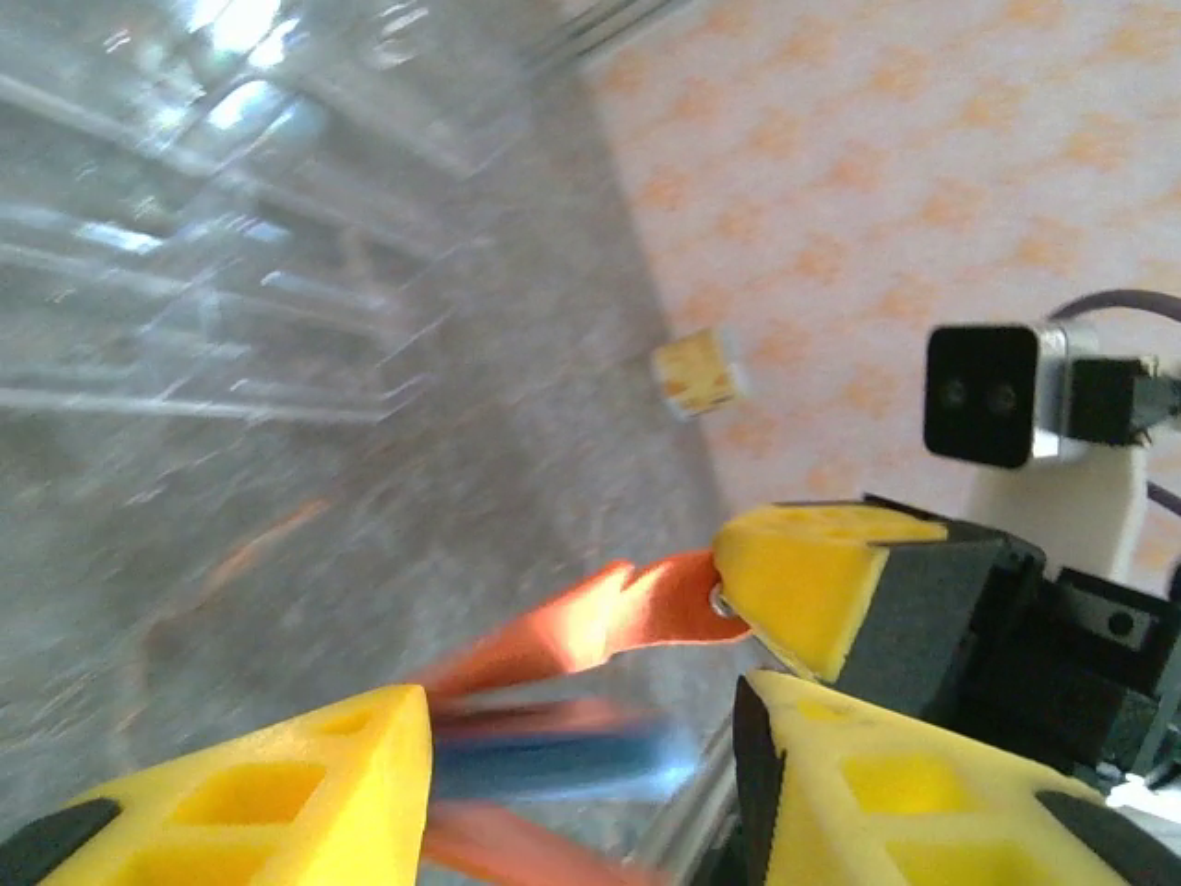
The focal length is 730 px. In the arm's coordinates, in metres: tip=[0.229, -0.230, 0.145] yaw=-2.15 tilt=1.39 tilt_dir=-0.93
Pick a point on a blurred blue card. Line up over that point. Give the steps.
Blurred blue card: pixel (536, 761)
Going straight down, the gripper lands: left of the picture
Error right in the picture ≈ 0.012 m
Error up in the picture ≈ 0.001 m
Picture right, in the arm's axes = (cos(yaw), sin(yaw)) = (cos(-2.15), sin(-2.15)) = (-0.547, -0.837)
Picture up, in the arm's axes = (-sin(yaw), cos(yaw)) = (0.837, -0.547)
Move = error right × picture right + error up × picture up = 0.012 × (-0.547, -0.837) + 0.001 × (0.837, -0.547) = (-0.006, -0.011) m
Goal = tip + move = (0.229, -0.230) + (-0.006, -0.011) = (0.223, -0.241) m
Length of the move = √((-0.006)² + (-0.011)²) = 0.013 m
Already lined up (within 0.02 m)? 0.013 < 0.02, so yes
